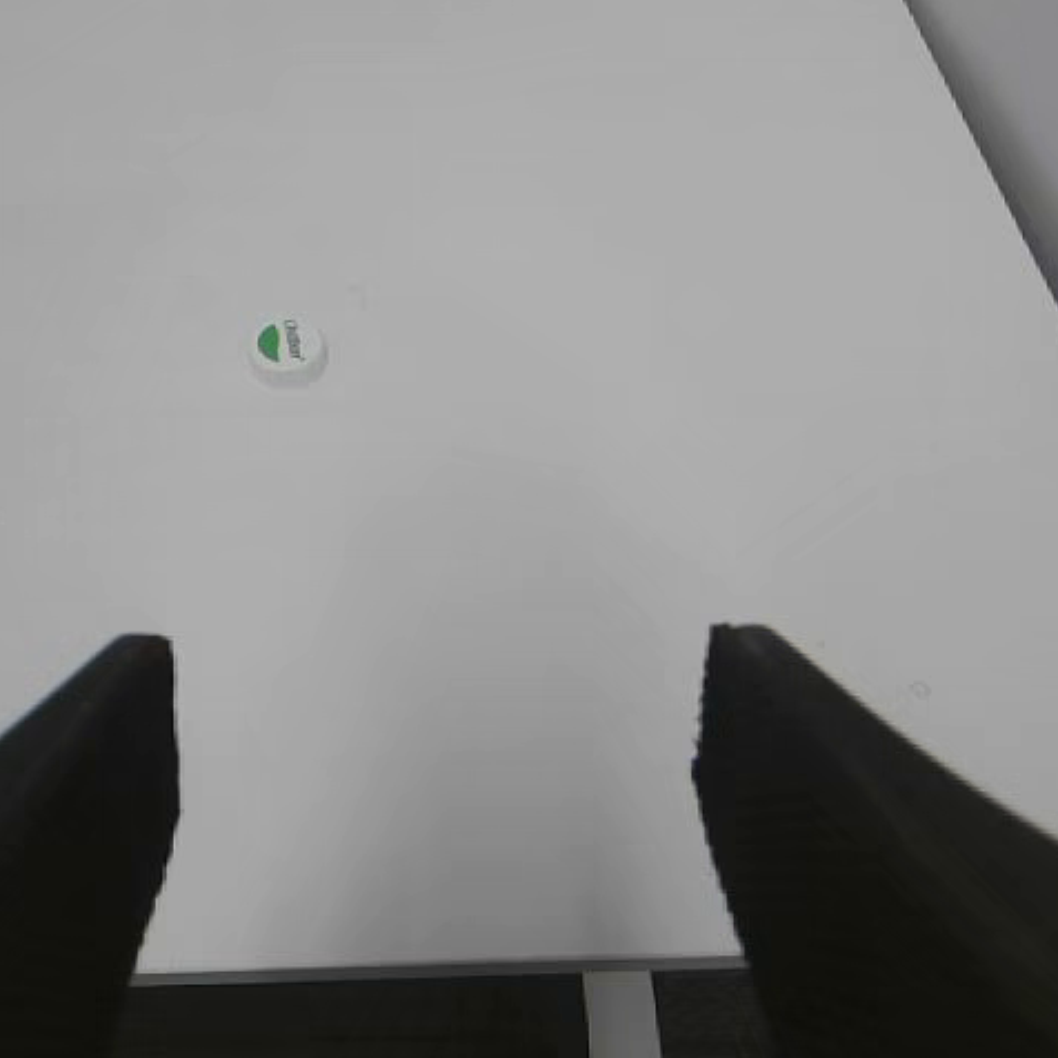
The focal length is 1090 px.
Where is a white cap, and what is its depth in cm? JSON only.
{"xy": [285, 347], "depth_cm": 44.9}
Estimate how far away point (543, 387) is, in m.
0.46
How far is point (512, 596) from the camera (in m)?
0.40
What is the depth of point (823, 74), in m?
0.60
